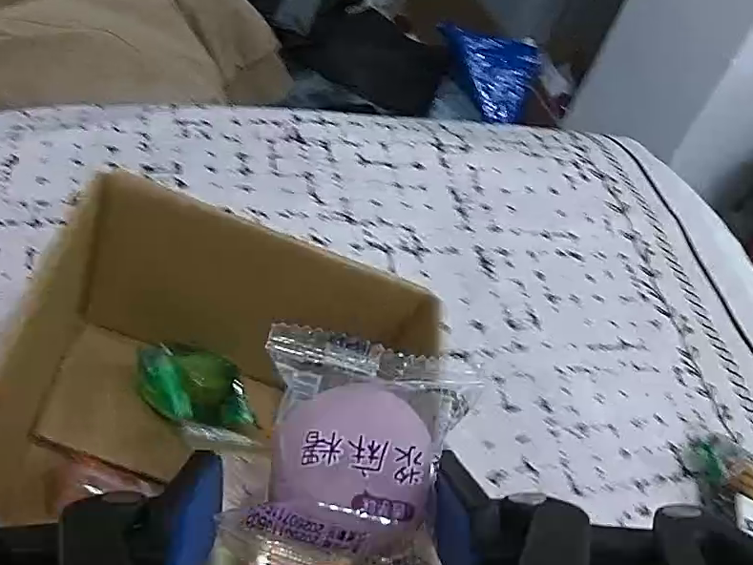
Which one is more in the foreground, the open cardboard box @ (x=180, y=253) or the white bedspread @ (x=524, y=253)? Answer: The open cardboard box
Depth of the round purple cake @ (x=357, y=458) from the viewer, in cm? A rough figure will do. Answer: Approx. 13 centimeters
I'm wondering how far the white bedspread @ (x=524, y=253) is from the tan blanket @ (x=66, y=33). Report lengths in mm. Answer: Approx. 421 millimeters
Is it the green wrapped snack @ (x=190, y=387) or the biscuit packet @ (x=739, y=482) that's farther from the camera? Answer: The biscuit packet
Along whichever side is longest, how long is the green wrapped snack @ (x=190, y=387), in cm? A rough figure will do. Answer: Approx. 5 centimeters
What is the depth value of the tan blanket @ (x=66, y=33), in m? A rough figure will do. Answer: Approx. 0.56 meters
